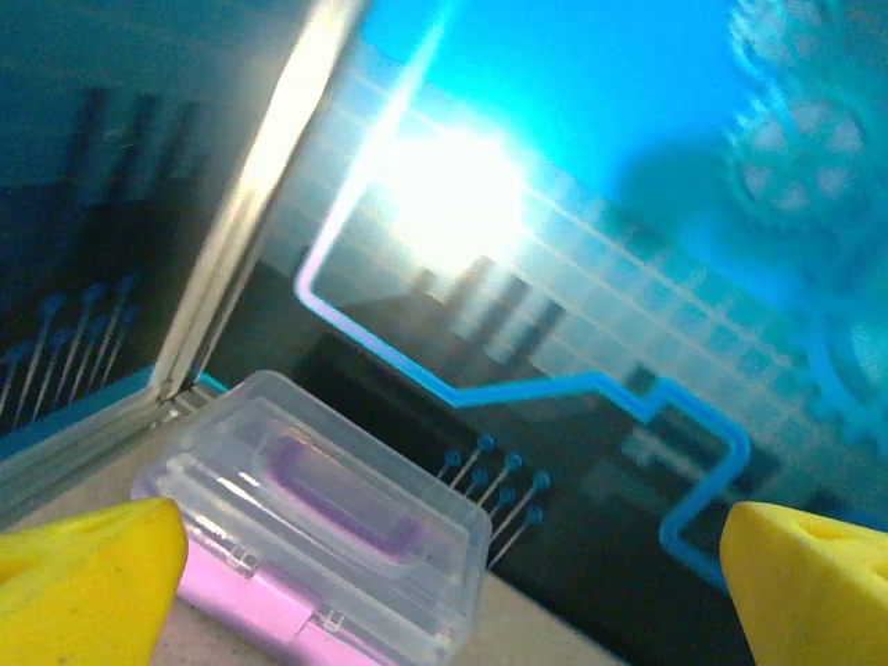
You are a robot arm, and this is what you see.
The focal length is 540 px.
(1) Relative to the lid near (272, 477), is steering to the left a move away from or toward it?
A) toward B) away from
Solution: A
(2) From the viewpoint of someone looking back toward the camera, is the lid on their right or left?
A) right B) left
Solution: A
